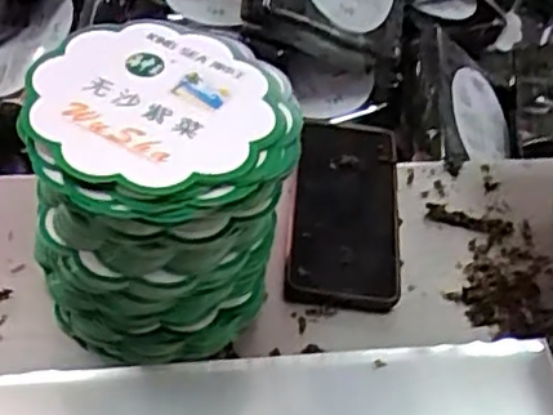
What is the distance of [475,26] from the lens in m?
1.101

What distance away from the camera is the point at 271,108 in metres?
0.433

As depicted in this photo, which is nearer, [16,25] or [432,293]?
[432,293]

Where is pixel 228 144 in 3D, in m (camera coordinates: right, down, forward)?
(-0.024, -0.032, 0.408)

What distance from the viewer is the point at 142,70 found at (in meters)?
0.440

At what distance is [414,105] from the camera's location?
922 millimetres

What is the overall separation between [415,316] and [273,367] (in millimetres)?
108

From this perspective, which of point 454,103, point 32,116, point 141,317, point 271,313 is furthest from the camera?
point 454,103

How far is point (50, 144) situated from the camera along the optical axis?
0.404m

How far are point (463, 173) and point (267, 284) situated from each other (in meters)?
0.199

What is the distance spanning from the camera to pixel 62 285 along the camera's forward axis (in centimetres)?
46.9

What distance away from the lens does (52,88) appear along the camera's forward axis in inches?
16.88

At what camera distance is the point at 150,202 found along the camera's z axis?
390mm

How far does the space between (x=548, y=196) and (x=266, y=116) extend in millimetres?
286

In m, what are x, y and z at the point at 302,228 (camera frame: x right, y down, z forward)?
(0.018, 0.015, 0.549)

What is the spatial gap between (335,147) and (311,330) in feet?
0.515

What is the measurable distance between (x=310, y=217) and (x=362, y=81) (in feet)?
1.443

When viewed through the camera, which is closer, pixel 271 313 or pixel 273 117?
pixel 273 117

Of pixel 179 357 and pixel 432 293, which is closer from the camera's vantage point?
pixel 179 357

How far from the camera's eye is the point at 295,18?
84.6 cm

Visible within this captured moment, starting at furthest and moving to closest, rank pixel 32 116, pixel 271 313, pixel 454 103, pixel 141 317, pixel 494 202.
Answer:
pixel 454 103, pixel 494 202, pixel 271 313, pixel 141 317, pixel 32 116

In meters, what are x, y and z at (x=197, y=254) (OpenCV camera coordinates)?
(-0.044, 0.026, 0.441)

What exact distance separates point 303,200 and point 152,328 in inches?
6.23
